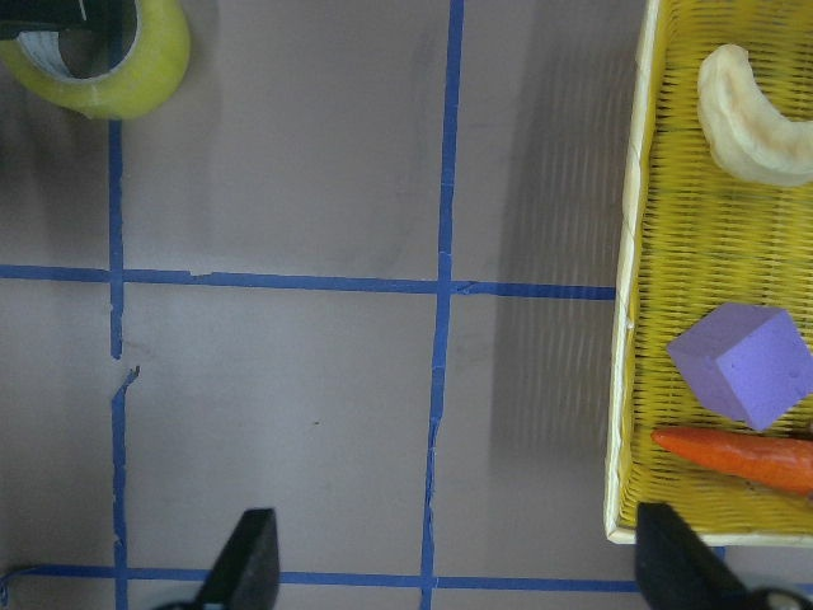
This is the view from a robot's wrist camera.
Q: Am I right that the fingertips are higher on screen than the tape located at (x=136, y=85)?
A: No.
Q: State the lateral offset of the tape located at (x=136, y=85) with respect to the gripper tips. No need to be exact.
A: 0.19 metres left.
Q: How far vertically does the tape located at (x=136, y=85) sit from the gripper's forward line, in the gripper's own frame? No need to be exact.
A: 0.18 metres up.
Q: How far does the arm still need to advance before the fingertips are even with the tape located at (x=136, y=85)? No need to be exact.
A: 0.24 metres.
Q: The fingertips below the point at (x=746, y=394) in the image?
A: Yes.
